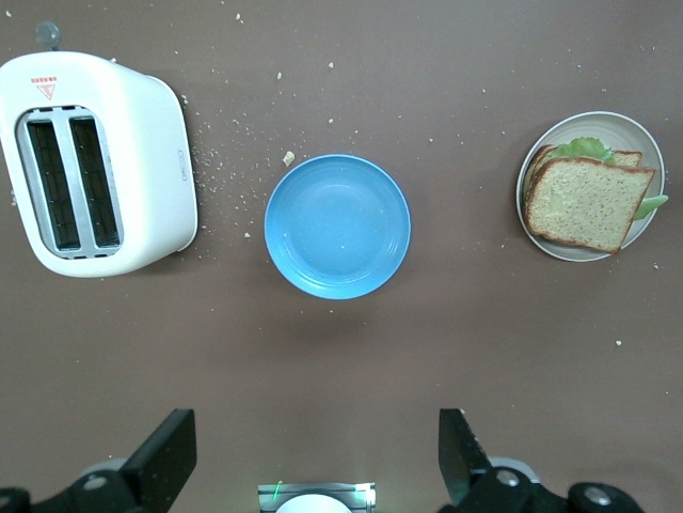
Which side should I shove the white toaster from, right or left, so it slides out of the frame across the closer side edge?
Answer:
right
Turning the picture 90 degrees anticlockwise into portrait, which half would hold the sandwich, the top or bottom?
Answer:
top
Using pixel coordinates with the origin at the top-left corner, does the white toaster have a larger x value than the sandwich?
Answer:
no
